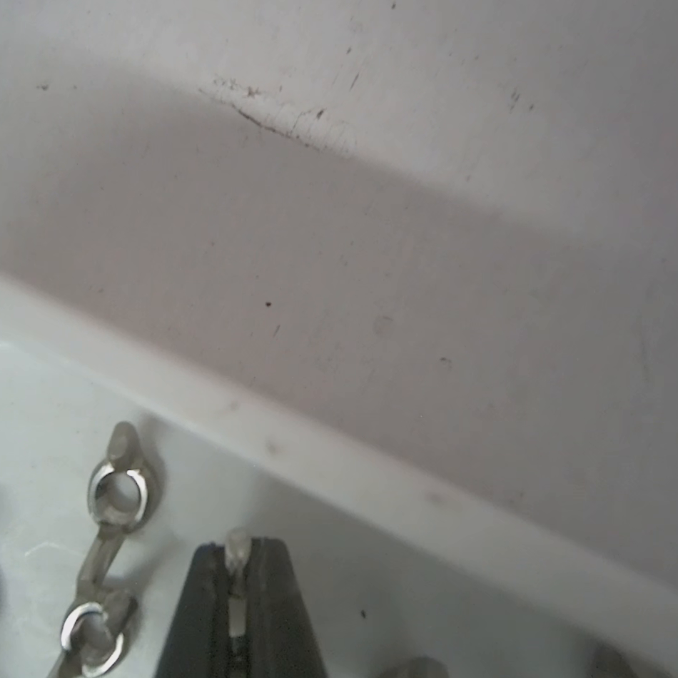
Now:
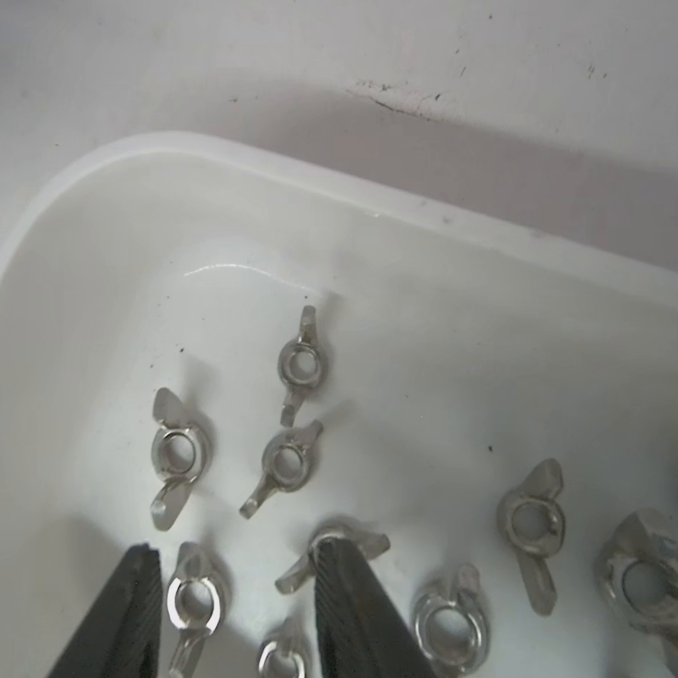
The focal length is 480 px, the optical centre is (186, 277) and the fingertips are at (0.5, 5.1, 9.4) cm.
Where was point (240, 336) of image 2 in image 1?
[40, 441]
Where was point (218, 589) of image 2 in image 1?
out of view
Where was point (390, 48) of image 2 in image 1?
[262, 35]
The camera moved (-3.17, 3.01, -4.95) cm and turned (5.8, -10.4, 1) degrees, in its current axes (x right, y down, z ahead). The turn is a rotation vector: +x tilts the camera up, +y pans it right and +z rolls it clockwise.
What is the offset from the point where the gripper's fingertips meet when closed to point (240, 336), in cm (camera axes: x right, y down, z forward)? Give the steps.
Match in image 1: (40, 441)
Lens distortion: small
Without the rotation = (40, 441) rotated by (-5.8, 10.4, -1) degrees = (131, 492)
Parallax in y = 492 − 336 = 156 px
Pixels from centre = 492 − 277 = 215 px
Depth = (focal length × move down − pixels from centre × move ahead) / parallax = (480 × 3.01 − 215 × (-4.95)) / 156 = (1444.8 − (-1064.25)) / 156 = 2509.05 / 156 = 16.1 cm
Right of the camera ≈ 1.8 cm
Down from the camera ≈ 1.8 cm
From the fingertips = (right, down, depth) − fingertips = (1.8, 1.8, 16.1) − (0.5, 5.1, 9.4) = (1.3, -3.3, 6.7) cm
Would closing now pinch that exact spot? no
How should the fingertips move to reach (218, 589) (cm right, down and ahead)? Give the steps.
Match in image 1: out of view, so can't triangulate
Depth ≈ 14.3 cm
Right of the camera ≈ 0.9 cm
Down from the camera ≈ 8.7 cm
From the fingertips = (right, down, depth) − fingertips = (0.9, 8.7, 14.3) − (0.5, 5.1, 9.4) = (0.4, 3.6, 4.9) cm
Would closing now pinch that exact spot? no
